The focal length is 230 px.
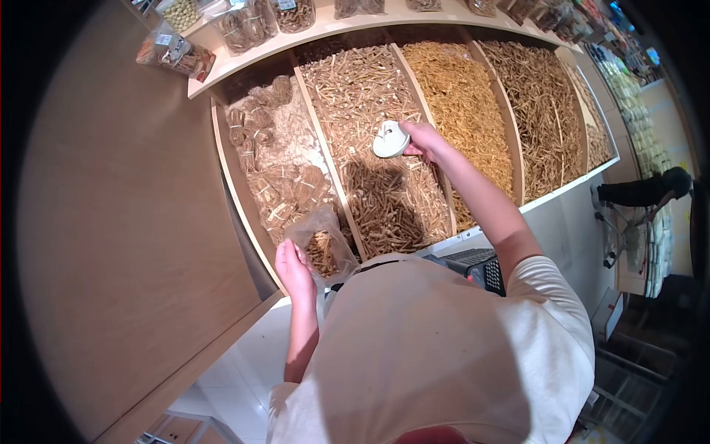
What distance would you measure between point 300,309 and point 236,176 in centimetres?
39.4

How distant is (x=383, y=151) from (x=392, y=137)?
0.166 ft

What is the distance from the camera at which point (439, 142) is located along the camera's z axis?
437 mm

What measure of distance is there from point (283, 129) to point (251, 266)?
39.7 centimetres

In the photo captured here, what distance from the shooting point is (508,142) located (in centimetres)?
60.2

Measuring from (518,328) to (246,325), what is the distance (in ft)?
1.497

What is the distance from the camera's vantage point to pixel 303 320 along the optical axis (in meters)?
0.412

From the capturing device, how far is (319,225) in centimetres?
64.6

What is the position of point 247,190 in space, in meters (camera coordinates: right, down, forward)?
(-0.338, -0.122, 0.590)

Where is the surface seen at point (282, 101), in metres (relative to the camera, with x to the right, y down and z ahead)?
(-0.229, -0.371, 0.537)

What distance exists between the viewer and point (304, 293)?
0.412 m

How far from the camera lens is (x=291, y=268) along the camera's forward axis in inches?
16.06

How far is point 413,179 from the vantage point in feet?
1.989

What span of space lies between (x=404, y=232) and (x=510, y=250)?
13.59 inches

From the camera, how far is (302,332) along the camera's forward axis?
410mm

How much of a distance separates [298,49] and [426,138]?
449mm

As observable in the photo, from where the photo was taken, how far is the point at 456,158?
0.414 m

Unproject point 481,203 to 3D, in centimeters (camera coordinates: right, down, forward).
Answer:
(21.7, -5.3, 37.7)
